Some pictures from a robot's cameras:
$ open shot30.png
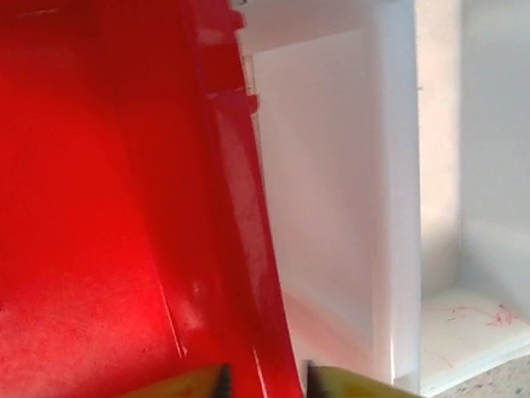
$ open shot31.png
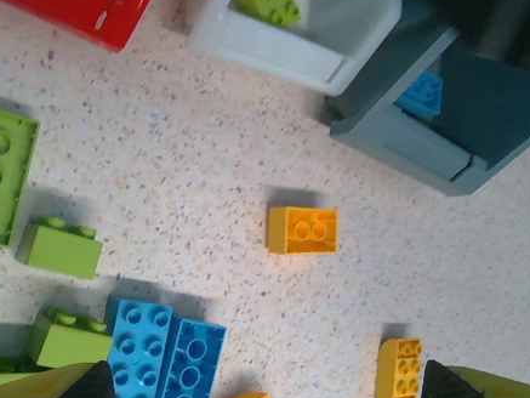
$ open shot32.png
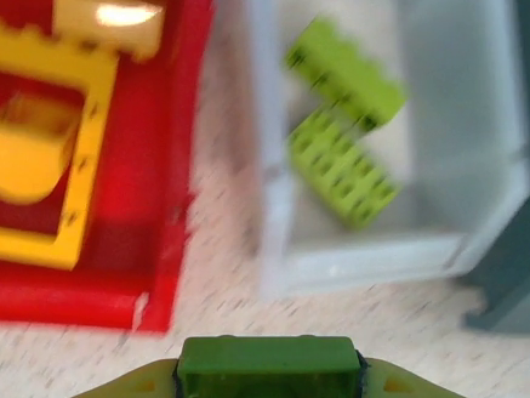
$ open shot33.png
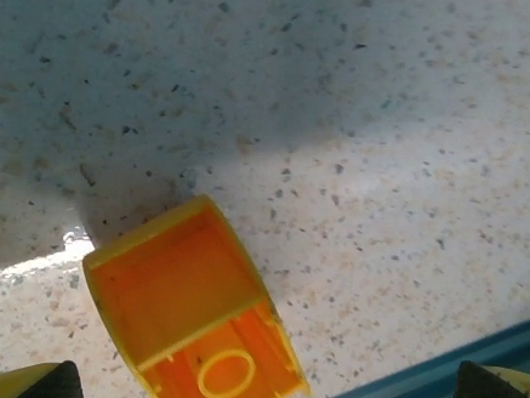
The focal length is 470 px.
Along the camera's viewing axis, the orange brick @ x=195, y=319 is 93 mm out.
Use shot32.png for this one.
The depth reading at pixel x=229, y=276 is 254 mm.
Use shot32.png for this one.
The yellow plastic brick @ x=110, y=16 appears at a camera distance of 216 mm.
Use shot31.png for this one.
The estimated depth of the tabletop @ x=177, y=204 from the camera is 290 mm.
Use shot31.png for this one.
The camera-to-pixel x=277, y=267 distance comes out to 334 mm.
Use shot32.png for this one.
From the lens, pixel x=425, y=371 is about 274 mm away.
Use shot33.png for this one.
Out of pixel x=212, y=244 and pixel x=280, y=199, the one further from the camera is pixel x=280, y=199.
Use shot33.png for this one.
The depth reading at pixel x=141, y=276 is 99 mm.
